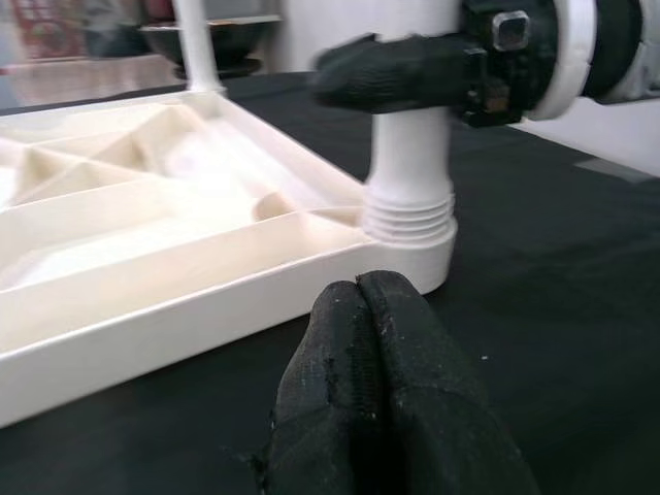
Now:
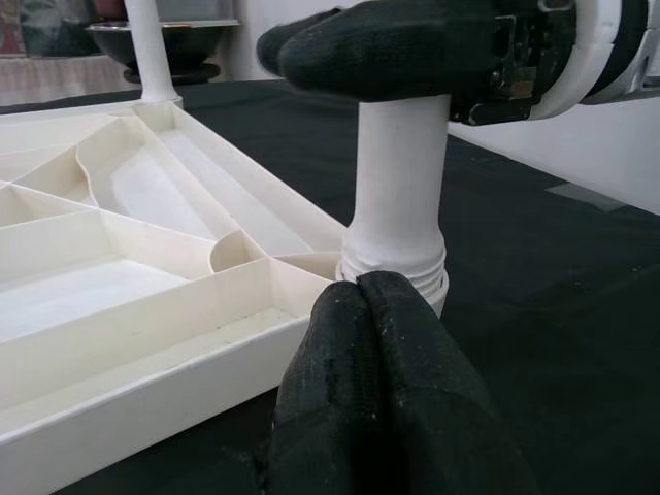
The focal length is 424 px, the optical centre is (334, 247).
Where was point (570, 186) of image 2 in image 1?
[600, 161]
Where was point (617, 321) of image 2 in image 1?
[627, 276]
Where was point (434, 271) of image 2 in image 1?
[441, 216]
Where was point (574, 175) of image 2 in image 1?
[604, 151]
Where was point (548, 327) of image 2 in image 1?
[558, 280]
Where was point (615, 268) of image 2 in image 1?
[633, 232]
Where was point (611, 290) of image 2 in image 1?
[625, 250]
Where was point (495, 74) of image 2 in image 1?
moved
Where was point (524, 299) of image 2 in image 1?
[538, 257]
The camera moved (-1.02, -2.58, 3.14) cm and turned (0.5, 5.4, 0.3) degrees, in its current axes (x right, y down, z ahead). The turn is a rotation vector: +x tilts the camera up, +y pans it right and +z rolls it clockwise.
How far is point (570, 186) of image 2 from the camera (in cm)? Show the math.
Match in image 1: (600, 161)
Lens distortion: small
Without the rotation = (600, 161) rotated by (-0.5, -5.4, -0.3) degrees = (546, 168)
Shift in x = 546 - 570 = -24 px
Pixels from centre = 546 - 334 = 212 px
Depth = (focal length * move right - pixels from centre * move ahead) / shift = (424 * (-1.02) - 212 * 3.14) / (-24) = (-432.48 - 665.68) / (-24) = -1098.16 / (-24) = 45.8 cm
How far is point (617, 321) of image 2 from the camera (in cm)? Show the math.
Match in image 1: (627, 276)
Lens distortion: small
Without the rotation = (627, 276) rotated by (-0.5, -5.4, -0.3) degrees = (572, 277)
Shift in x = 572 - 617 = -45 px
Pixels from centre = 572 - 334 = 238 px
Depth = (focal length * move right - pixels from centre * move ahead) / shift = (424 * (-1.02) - 238 * 3.14) / (-45) = (-432.48 - 747.32) / (-45) = -1179.8 / (-45) = 26.2 cm
